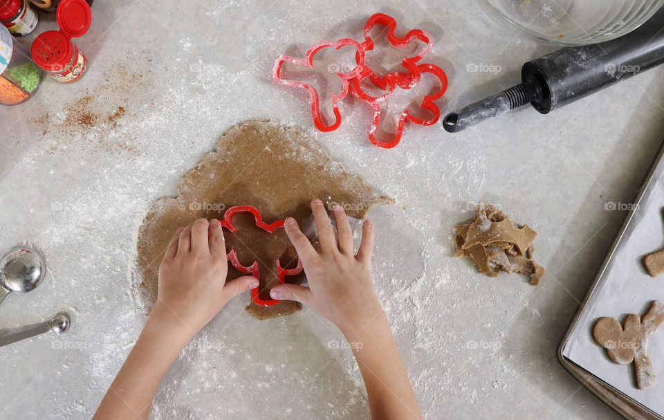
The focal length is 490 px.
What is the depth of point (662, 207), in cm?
52.7
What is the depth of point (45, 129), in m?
0.521
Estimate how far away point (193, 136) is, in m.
0.528
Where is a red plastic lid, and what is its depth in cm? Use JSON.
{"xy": [52, 50], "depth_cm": 47.5}
